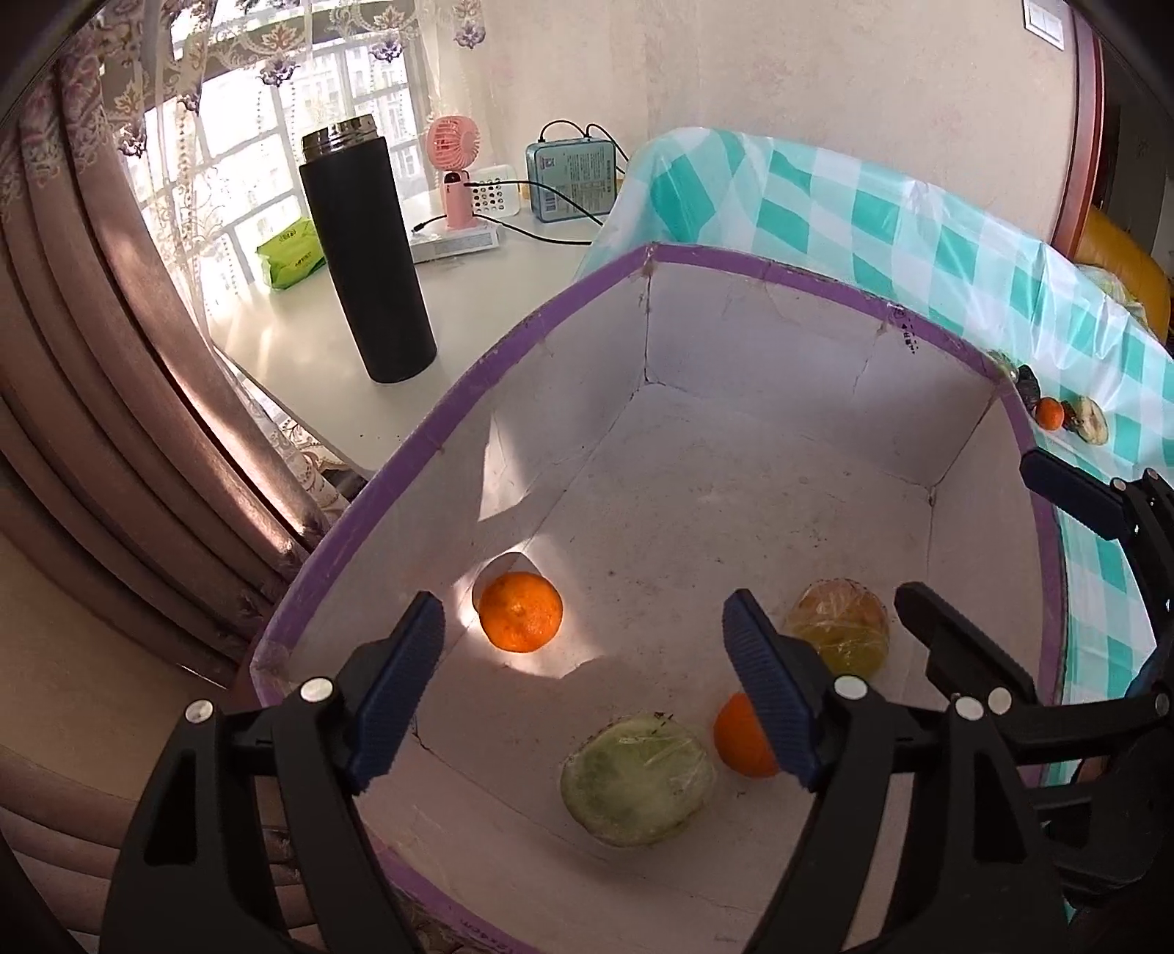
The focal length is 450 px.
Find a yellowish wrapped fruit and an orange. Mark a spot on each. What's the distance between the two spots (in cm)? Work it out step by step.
Yellowish wrapped fruit: pixel (841, 624), depth ~ 18.7 cm
Orange: pixel (522, 613), depth ~ 20.9 cm
Offset in the image plane ~ 15.4 cm
Depth offset = 20.9 - 18.7 = 2.2 cm
Distance = sqrt(offset in the image plane**2 + depth offset**2) = sqrt(15.4**2 + 2.2**2) = 15.6 cm
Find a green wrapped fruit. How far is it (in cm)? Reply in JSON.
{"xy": [637, 780], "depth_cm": 15.6}
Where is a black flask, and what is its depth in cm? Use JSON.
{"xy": [367, 257], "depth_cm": 27.0}
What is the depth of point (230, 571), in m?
0.50
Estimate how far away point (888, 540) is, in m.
0.24
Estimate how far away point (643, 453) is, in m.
0.30
